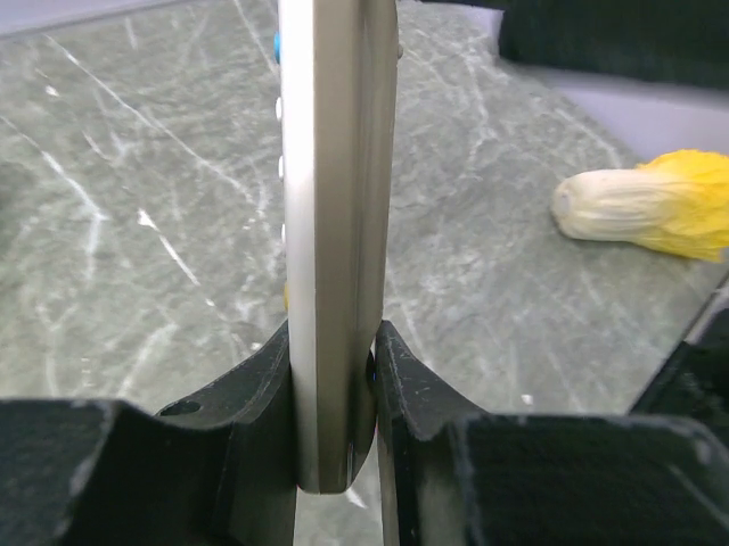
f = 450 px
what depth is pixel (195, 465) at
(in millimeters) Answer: Pixel (195, 465) appears at a camera distance of 50 mm.
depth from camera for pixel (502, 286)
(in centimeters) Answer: Pixel (502, 286) is at a depth of 45.9 cm.
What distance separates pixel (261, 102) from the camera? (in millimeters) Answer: The range from the camera to pixel (261, 102) is 519 mm.
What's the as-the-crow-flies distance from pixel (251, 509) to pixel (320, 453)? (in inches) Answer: The Euclidean distance from pixel (251, 509) to pixel (320, 453) measures 1.4 in.
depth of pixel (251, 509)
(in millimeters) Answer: Looking through the camera, pixel (251, 509) is about 71 mm away.
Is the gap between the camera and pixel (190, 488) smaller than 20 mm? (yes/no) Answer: no
